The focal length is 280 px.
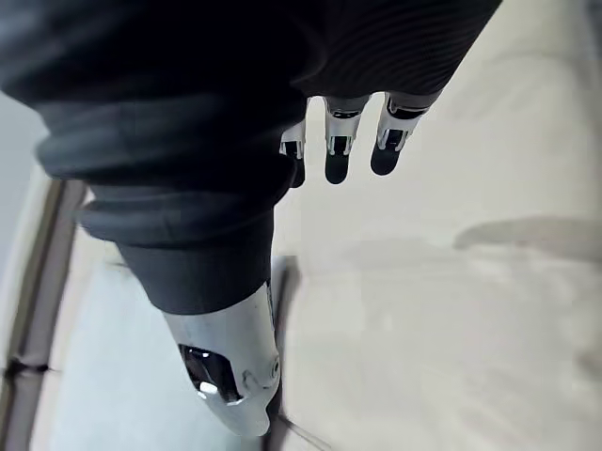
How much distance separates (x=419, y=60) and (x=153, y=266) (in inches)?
3.25

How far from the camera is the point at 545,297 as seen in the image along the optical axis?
0.21 m

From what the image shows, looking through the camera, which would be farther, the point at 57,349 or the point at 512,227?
the point at 57,349

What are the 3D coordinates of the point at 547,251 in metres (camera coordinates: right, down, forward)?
(0.204, 0.012, 0.225)

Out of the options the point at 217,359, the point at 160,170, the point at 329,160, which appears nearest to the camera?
the point at 160,170

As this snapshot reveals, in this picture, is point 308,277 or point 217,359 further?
point 308,277

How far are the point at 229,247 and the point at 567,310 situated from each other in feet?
0.90

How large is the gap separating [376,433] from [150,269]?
0.30 m

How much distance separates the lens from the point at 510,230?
0.23m

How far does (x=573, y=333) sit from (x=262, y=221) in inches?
10.63

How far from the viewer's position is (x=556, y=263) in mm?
222

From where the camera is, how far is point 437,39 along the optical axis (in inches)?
2.62

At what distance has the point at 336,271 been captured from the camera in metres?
0.36

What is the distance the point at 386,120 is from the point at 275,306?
0.36 metres

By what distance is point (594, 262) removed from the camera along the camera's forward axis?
0.740 ft

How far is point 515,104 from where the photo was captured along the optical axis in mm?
260

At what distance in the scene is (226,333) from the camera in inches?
2.82

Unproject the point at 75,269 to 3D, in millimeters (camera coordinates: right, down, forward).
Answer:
(-526, 80, 684)

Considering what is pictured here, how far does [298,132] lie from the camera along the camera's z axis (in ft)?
0.48

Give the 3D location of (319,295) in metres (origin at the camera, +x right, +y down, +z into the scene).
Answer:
(0.035, 0.079, 0.377)

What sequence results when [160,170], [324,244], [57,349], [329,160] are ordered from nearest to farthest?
[160,170] < [329,160] < [324,244] < [57,349]

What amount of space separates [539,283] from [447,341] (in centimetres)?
8.4

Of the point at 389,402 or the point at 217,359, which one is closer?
the point at 217,359
